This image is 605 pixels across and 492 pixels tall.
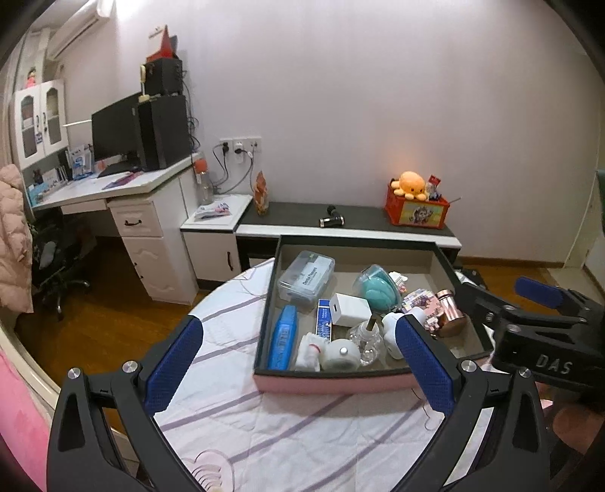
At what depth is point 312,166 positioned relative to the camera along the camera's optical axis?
124.4 centimetres

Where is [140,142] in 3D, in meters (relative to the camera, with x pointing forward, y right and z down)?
(0.860, -0.762, -0.522)

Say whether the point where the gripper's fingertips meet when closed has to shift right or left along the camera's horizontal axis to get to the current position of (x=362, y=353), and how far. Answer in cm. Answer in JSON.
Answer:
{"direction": "right", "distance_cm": 7.7}

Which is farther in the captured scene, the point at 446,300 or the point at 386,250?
the point at 386,250

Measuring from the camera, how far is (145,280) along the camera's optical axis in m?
1.11

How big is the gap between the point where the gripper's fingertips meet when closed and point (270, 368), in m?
0.15

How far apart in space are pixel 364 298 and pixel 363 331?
3.37 inches

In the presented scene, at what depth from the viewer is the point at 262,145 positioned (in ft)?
3.92

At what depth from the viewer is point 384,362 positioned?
0.813 ft

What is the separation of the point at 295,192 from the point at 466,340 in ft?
3.98

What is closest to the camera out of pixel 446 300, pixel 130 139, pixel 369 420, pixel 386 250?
pixel 369 420

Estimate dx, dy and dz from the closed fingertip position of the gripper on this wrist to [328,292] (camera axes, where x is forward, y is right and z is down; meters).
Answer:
(0.219, 0.048, 0.031)

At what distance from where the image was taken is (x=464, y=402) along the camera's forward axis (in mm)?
46

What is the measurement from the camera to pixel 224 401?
20.8 cm

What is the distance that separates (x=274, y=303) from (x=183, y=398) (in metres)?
0.17

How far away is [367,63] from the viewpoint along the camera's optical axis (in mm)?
879

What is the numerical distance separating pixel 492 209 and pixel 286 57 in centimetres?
167.3

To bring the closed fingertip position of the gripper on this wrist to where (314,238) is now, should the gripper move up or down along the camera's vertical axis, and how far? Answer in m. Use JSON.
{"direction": "up", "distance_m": 0.053}

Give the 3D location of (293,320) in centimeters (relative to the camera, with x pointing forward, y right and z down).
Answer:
(28.7, -0.4, 9.0)

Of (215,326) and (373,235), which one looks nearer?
(215,326)

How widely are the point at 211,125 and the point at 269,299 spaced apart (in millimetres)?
1237

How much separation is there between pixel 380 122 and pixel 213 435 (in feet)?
4.46

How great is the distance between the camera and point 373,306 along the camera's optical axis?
302 mm

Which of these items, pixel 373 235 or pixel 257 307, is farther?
pixel 373 235

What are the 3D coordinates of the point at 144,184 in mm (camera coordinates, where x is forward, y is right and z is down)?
(794, -634, -268)

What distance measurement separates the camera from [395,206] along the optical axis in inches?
45.03

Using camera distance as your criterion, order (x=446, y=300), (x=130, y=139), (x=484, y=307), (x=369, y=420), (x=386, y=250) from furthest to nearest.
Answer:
(x=130, y=139), (x=386, y=250), (x=446, y=300), (x=369, y=420), (x=484, y=307)
